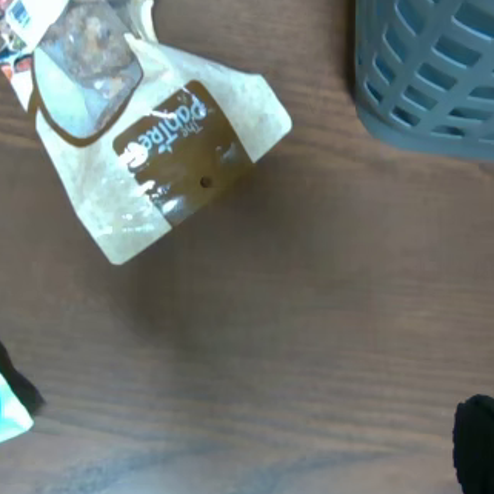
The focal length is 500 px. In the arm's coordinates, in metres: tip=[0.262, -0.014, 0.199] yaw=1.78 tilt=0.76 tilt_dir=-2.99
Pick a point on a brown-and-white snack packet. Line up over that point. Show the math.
Brown-and-white snack packet: at (162, 122)
Spot straight below the gripper: (187, 407)
Offset right in the picture ≈ -0.020 m
Offset up in the picture ≈ 0.167 m
Picture right, in the arm's axes = (cos(yaw), sin(yaw)) = (cos(1.78), sin(1.78)) = (-0.208, 0.978)
Picture up, in the arm's axes = (-sin(yaw), cos(yaw)) = (-0.978, -0.208)
Move = offset right × picture right + offset up × picture up = -0.020 × (-0.208, 0.978) + 0.167 × (-0.978, -0.208) = (-0.159, -0.054) m
Target = tip + move = (0.262, -0.014) + (-0.159, -0.054) = (0.103, -0.068) m
Distance to move = √((-0.159)² + (-0.054)²) = 0.168 m
Lined up to begin with (within 0.02 m)? 0.168 ≥ 0.02, so no
